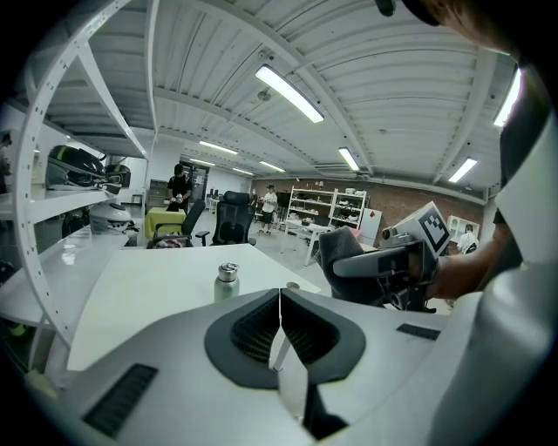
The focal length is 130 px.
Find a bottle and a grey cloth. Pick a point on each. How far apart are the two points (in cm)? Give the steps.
Bottle: at (227, 282), depth ≈ 32.6 cm
Grey cloth: at (337, 245), depth ≈ 17.2 cm
Offset across the image ≈ 25.2 cm
Depth offset = 32.6 − 17.2 = 15.4 cm
Straight-line distance = √(offset across the image² + depth offset²) = √(25.2² + 15.4²) = 29.5 cm
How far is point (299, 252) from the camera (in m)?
3.262
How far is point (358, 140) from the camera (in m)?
2.241
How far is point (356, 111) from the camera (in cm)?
162.6
